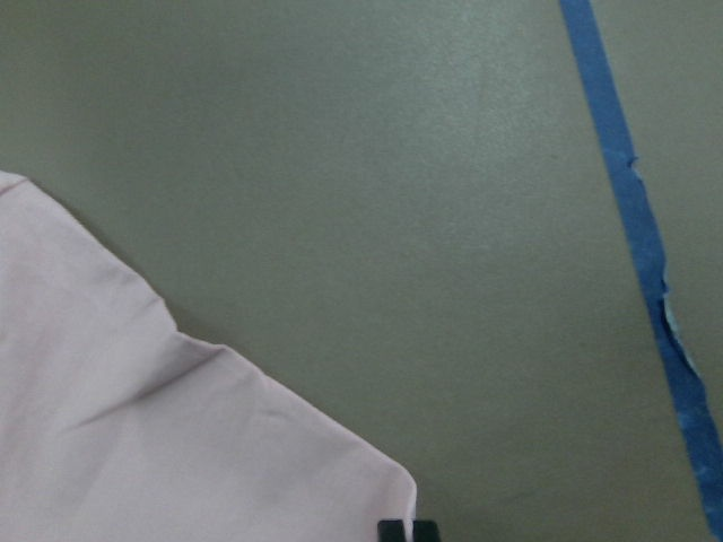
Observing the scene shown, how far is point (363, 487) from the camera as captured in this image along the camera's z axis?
16.8 centimetres

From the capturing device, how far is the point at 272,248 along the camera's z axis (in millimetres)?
185

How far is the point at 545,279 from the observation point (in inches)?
6.70

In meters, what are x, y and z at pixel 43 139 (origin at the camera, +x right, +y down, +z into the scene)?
(-0.126, -0.051, 0.206)

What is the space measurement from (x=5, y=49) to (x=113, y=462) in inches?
6.84

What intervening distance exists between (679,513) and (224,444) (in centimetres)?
14.3

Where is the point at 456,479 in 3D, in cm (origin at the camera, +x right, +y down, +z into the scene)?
(3.0, 6.6, 16.5)

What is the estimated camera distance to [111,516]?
0.577ft

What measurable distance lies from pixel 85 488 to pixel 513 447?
14.4 centimetres

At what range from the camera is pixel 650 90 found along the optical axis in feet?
0.573

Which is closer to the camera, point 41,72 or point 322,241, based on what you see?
point 322,241

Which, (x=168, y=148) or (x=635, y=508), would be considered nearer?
(x=635, y=508)

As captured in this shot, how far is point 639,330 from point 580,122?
0.071 meters

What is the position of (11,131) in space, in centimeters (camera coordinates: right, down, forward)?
(-14.1, -5.5, 20.9)

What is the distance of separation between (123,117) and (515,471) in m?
0.190

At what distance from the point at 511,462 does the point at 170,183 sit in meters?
0.154

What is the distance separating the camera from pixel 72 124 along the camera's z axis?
8.07 inches

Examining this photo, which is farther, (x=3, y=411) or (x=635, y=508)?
(x=3, y=411)

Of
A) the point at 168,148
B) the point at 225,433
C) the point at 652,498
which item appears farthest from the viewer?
the point at 168,148

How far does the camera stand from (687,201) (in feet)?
0.550

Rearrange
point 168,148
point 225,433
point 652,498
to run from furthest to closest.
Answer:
1. point 168,148
2. point 225,433
3. point 652,498

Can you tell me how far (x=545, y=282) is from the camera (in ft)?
0.558

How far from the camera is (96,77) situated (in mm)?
207
